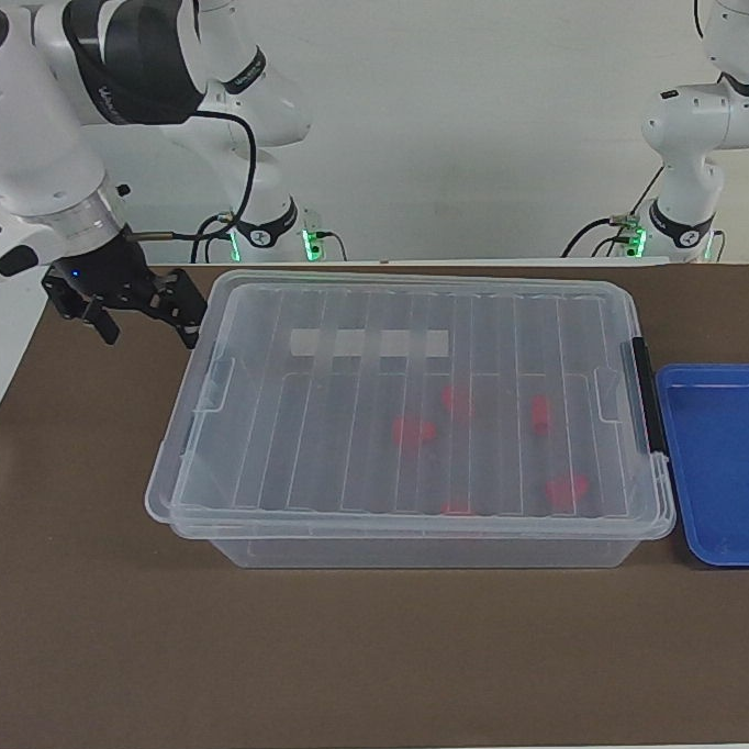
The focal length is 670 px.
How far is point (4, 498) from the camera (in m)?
0.951
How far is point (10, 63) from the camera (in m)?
0.471
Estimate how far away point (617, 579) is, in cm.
90.9
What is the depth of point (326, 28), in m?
1.495
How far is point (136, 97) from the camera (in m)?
0.551
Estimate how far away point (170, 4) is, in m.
0.557
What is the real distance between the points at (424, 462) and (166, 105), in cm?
44.7
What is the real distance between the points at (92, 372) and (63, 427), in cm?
10.6
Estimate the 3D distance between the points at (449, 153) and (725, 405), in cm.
106.0
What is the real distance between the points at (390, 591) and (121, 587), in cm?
35.3
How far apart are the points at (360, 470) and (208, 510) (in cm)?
17.4
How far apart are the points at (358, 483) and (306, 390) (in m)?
0.153
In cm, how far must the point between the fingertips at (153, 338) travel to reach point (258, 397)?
14.8
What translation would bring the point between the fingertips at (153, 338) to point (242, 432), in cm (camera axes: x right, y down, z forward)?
7.2, 10.8, 7.7
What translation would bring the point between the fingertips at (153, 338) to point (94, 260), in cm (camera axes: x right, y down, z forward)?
1.9, -5.7, -14.8
